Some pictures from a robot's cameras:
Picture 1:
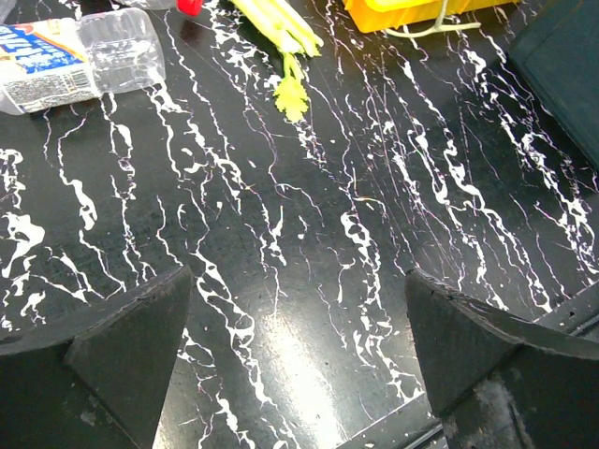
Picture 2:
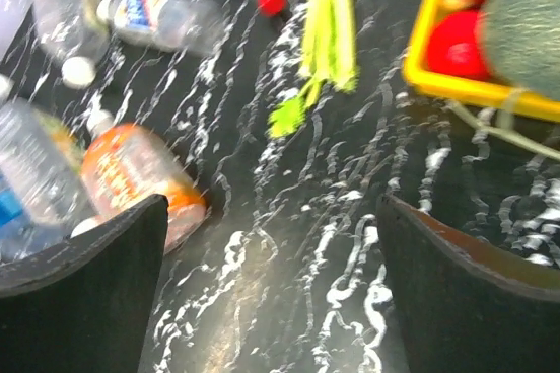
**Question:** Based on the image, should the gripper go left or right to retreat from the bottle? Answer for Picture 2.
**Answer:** right

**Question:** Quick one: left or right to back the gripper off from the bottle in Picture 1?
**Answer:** right

